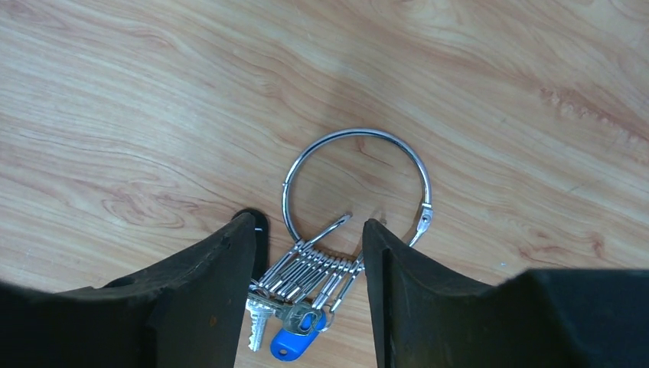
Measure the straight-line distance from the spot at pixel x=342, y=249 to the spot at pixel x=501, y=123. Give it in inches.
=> 4.4
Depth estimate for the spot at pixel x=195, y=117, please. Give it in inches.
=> 6.7
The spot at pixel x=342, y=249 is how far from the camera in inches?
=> 7.7
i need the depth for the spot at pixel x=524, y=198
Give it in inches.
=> 7.5
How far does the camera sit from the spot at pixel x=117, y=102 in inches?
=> 6.5
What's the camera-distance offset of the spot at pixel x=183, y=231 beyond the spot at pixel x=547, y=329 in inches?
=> 6.2
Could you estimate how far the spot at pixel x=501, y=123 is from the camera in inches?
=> 6.9
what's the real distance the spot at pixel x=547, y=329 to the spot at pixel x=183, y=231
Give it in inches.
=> 7.4
